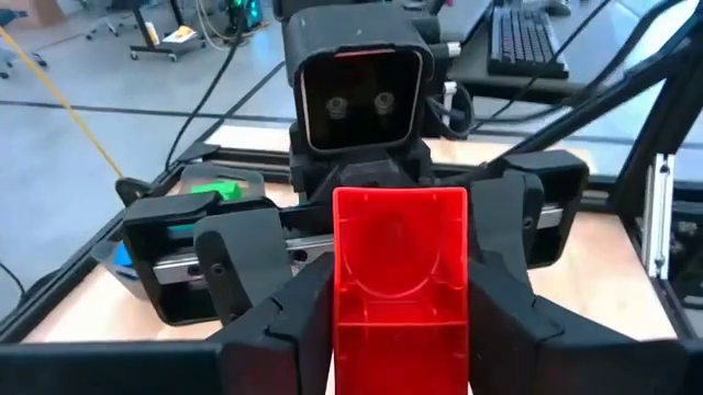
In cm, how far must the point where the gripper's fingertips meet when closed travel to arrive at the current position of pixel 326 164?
5.9

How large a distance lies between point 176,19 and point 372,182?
4784mm

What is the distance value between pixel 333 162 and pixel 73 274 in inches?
19.74

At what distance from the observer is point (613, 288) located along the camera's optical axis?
0.420 meters

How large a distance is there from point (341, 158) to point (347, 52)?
45 mm

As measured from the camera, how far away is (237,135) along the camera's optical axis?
2.468 feet

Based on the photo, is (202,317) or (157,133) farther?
(157,133)

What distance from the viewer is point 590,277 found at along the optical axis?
0.433 m

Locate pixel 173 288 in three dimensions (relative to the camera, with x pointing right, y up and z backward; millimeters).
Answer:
(-79, -38, -154)

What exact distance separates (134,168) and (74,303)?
2105 millimetres

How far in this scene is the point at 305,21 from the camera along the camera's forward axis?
0.442 feet

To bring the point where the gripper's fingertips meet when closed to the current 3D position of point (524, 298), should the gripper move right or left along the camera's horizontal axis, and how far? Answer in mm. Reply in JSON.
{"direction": "right", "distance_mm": 25}

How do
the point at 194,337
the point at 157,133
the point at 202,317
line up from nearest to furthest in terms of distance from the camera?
the point at 202,317 < the point at 194,337 < the point at 157,133

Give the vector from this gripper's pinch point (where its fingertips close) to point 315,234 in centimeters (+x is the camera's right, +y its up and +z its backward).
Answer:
(-2.6, 0.5, -3.9)

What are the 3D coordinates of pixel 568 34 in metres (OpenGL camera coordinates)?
(0.535, 0.416, -0.879)

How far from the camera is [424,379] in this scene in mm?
86

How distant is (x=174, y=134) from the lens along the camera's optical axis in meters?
2.569

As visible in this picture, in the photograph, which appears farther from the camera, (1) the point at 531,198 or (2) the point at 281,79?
(2) the point at 281,79

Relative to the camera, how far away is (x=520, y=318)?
6.4cm

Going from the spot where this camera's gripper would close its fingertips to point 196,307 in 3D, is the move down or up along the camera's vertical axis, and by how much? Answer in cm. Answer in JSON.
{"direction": "down", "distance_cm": 2.8}

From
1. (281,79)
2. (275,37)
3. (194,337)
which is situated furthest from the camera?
(275,37)

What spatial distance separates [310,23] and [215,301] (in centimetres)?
10.8

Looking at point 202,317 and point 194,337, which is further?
point 194,337

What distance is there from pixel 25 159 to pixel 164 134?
919mm

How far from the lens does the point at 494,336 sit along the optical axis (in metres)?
0.072

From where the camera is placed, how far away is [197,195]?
0.449 ft

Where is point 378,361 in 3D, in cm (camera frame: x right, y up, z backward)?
(0.6, -3.9, -8.6)
